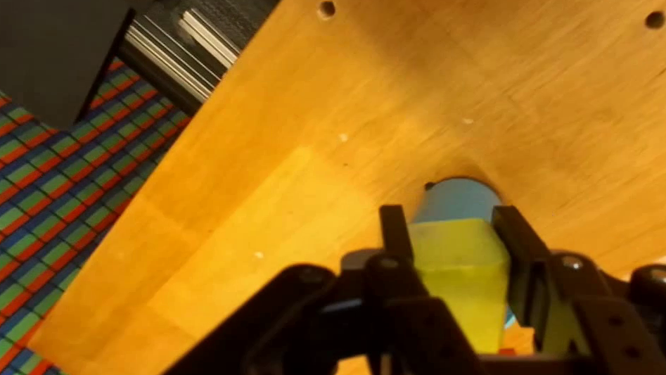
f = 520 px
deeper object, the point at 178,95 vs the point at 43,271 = point at 178,95
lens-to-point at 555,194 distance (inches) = 12.6
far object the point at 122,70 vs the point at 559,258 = point at 122,70
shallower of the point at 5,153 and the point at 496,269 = point at 496,269
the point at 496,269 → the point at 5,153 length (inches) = 33.1
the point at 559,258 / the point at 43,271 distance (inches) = 30.0
